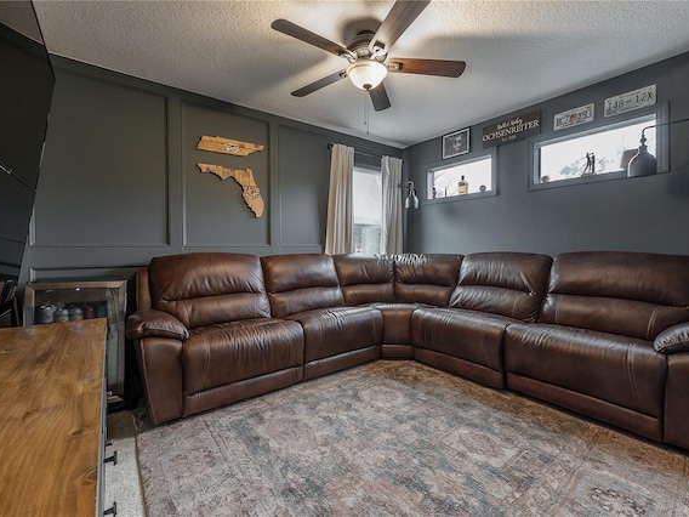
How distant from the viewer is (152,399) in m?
2.05

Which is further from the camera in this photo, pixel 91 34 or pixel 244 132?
pixel 244 132

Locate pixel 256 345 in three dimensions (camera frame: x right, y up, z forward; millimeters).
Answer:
(-627, -625, 2399)

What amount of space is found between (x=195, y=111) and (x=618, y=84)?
12.6 ft

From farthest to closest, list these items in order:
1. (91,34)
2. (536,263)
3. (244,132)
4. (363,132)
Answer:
(363,132)
(244,132)
(536,263)
(91,34)

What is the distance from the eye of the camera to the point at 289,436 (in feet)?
6.34

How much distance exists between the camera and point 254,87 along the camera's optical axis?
311 cm

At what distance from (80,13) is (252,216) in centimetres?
197

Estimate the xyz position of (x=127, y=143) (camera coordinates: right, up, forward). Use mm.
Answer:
(-1870, 993, 2937)

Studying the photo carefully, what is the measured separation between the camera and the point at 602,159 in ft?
9.69

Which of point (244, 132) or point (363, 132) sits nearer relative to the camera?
point (244, 132)

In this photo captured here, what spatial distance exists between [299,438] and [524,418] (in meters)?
1.43

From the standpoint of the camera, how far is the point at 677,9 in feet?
6.36

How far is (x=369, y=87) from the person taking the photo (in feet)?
7.32

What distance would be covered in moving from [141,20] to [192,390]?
7.87ft

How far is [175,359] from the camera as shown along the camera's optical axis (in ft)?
6.92

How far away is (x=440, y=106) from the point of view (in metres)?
3.46

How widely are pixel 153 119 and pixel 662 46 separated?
4.15 meters

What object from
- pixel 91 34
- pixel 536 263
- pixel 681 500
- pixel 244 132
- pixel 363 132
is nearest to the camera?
pixel 681 500

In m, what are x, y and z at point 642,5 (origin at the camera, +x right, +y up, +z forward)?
(1.80, 1.52, 1.92)

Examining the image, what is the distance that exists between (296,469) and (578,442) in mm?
1558

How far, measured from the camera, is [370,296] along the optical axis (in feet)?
12.4

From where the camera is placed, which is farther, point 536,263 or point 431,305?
point 431,305
